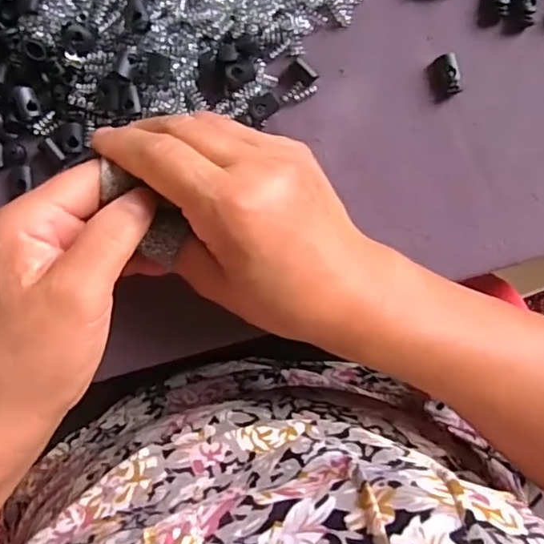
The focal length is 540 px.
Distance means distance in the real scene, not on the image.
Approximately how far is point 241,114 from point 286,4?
58 millimetres

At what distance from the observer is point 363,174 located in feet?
0.917

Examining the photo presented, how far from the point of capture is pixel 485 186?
0.285m

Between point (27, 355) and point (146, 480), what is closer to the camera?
point (27, 355)

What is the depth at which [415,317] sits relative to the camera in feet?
0.808

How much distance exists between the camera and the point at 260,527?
8.36 inches

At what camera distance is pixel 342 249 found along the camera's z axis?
23.5 centimetres

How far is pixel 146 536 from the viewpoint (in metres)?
0.216

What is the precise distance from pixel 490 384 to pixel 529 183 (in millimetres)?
109

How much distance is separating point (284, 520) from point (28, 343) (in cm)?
11.7

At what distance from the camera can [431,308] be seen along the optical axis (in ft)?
0.828

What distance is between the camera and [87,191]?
227mm

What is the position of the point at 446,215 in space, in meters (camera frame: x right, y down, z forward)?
(0.093, -0.031, 0.286)

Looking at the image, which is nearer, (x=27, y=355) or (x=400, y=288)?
(x=27, y=355)

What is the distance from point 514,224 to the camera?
0.942 feet

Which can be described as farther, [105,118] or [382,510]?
[105,118]

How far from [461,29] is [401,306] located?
14.9 cm

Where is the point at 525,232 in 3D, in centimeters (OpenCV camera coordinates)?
(13.6, -2.2, 28.8)

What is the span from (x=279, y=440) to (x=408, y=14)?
22.4 cm

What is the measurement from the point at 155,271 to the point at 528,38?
0.753 ft

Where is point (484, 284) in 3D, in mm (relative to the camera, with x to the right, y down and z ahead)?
(139, 7, 358)
